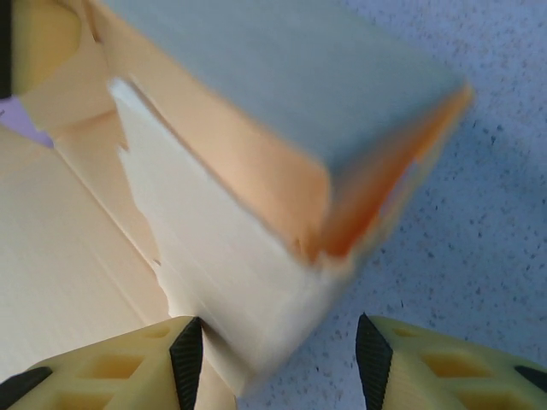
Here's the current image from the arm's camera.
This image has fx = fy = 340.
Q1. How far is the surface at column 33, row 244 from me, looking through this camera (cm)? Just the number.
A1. 21.2

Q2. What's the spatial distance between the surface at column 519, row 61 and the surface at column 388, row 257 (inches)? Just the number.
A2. 6.5

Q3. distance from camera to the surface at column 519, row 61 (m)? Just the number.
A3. 0.223

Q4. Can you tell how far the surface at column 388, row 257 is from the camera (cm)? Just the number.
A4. 19.2

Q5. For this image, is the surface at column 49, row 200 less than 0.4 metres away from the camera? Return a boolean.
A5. True

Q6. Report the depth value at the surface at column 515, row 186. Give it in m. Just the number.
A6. 0.198

